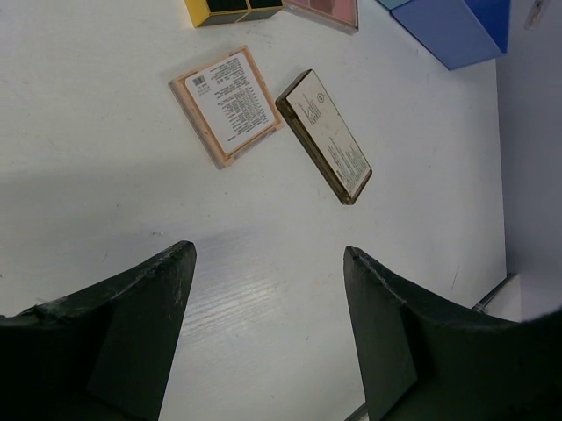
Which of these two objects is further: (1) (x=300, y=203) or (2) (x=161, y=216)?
(1) (x=300, y=203)

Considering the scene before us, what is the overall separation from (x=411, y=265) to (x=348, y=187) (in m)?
0.17

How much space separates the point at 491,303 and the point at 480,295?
1.48 inches

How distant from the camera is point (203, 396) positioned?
0.837 ft

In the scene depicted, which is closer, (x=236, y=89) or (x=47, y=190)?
(x=47, y=190)

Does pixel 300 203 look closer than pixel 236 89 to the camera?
No

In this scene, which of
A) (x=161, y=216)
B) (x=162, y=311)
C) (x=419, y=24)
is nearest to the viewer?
(x=162, y=311)

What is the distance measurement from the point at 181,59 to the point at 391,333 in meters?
0.23

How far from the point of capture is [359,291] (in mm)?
118

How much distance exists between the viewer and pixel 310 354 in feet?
1.08

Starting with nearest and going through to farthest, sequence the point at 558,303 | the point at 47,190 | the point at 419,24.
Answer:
the point at 47,190 < the point at 419,24 < the point at 558,303

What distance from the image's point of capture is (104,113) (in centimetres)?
20.9

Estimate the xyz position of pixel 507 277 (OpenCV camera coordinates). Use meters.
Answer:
(0.456, 0.129, 0.689)

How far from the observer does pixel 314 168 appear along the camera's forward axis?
32.9cm

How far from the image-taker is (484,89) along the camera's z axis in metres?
0.60

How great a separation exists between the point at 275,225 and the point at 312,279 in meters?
0.07

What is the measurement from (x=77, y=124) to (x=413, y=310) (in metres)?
0.21

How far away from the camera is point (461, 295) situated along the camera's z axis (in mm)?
547

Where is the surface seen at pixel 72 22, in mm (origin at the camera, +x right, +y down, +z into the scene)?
(-121, -111, 198)

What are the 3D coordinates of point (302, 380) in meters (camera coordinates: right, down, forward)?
(0.020, 0.156, 0.322)

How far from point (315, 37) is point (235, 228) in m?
0.20

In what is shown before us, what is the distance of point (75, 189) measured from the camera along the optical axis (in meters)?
0.20

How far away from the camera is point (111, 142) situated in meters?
0.21

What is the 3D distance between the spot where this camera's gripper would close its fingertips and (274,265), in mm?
151

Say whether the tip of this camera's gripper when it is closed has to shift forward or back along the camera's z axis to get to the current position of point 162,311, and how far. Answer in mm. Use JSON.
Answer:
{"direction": "back", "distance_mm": 37}

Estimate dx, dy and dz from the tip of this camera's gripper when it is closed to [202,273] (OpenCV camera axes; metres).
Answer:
(-0.052, 0.027, 0.104)

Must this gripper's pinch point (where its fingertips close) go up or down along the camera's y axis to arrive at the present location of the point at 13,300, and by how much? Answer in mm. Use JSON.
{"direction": "down", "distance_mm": 30}
